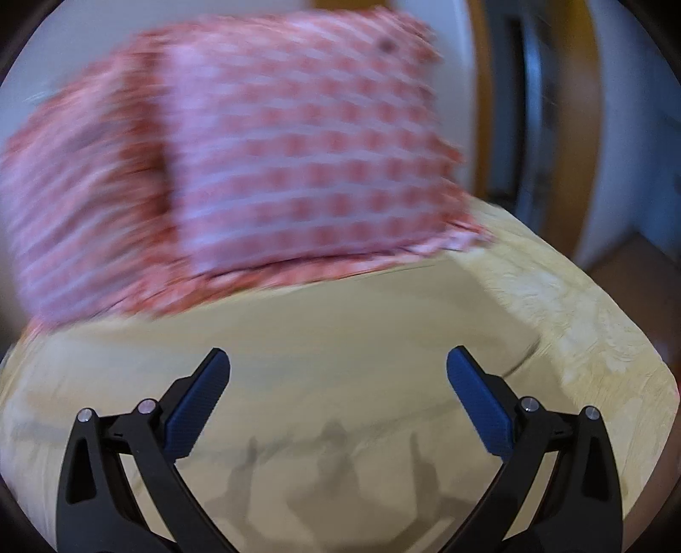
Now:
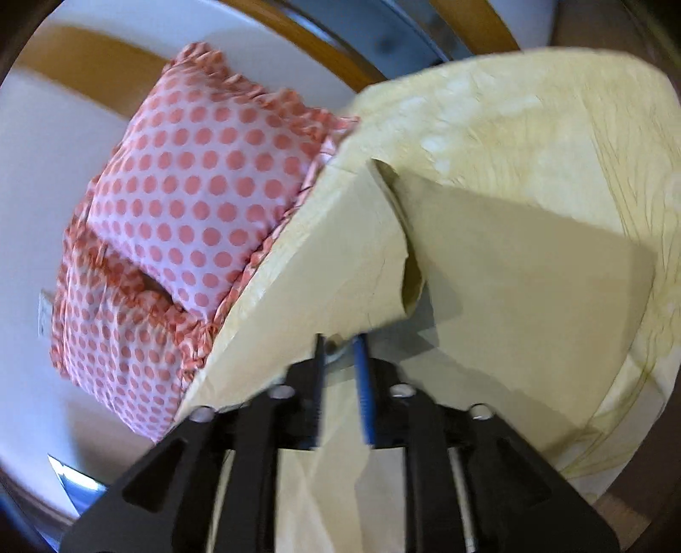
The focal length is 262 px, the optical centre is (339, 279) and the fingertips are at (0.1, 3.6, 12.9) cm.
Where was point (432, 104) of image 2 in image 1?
[567, 303]
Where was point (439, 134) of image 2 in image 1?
[569, 340]
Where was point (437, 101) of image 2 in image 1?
[573, 306]
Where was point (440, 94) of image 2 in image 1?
[576, 300]
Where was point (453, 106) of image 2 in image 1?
[581, 324]
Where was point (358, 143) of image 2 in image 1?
[490, 265]
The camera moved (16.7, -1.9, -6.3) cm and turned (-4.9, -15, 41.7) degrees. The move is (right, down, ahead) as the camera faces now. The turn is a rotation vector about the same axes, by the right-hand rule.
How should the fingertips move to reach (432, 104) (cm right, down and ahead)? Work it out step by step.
Match in image 1: (567, 303)
Lens distortion: too large to triangulate
Estimated depth ≈ 20.6 cm
Right of the camera ≈ 9.2 cm
Down from the camera ≈ -17.4 cm
Offset = (right, down, depth) - fingertips = (9.2, -17.4, 20.6) - (0.1, 3.6, 12.9) = (9.1, -21.0, 7.7) cm
Is that point where the fingertips would close? no
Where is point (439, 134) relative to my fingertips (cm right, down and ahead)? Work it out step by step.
Match in image 1: (569, 340)
Lens distortion: too large to triangulate
Estimated depth ≈ 18.1 cm
Right of the camera ≈ 8.2 cm
Down from the camera ≈ -12.0 cm
Offset = (right, down, depth) - fingertips = (8.2, -12.0, 18.1) - (0.1, 3.6, 12.9) = (8.1, -15.6, 5.2) cm
Is that point where the fingertips would close? no
